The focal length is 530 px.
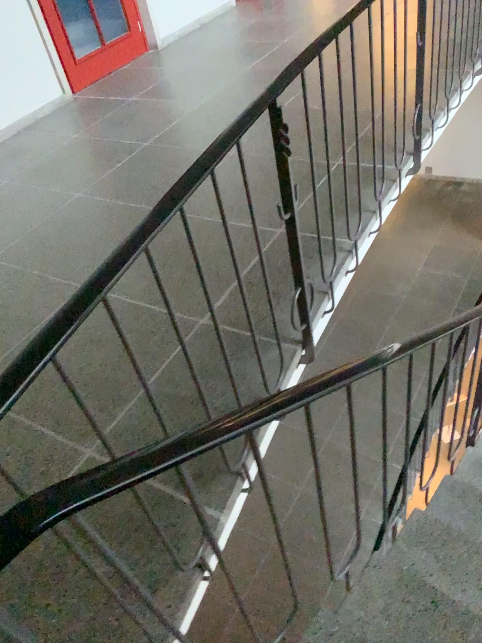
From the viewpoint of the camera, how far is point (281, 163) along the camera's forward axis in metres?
1.55

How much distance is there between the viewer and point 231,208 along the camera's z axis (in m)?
2.40

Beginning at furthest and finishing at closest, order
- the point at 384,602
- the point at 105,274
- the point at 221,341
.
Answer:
the point at 221,341
the point at 384,602
the point at 105,274

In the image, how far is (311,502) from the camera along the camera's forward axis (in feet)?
4.24

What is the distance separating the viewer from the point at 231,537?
1.10 metres

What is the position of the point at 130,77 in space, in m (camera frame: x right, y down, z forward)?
(-0.99, -2.15, 4.84)

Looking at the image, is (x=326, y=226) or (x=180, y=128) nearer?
(x=326, y=226)

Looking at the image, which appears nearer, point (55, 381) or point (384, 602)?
point (384, 602)

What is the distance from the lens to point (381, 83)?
2.74m

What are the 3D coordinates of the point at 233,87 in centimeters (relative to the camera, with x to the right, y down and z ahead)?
(-5, -176, 414)

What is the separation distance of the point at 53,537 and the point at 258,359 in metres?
0.85

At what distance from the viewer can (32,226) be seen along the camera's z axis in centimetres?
301

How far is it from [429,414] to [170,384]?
912mm

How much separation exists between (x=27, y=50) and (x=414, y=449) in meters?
4.16

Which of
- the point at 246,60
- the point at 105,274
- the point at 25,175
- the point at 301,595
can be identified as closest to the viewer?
the point at 105,274

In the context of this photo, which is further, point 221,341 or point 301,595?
point 221,341

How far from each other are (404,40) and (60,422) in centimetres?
262

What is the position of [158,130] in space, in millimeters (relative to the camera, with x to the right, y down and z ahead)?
(-577, -1300, 3762)

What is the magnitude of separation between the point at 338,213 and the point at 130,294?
1048 mm

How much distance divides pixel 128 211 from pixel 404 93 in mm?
1603

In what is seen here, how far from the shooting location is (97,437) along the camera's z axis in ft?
5.75

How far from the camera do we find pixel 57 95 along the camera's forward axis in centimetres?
455

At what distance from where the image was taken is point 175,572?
140 centimetres
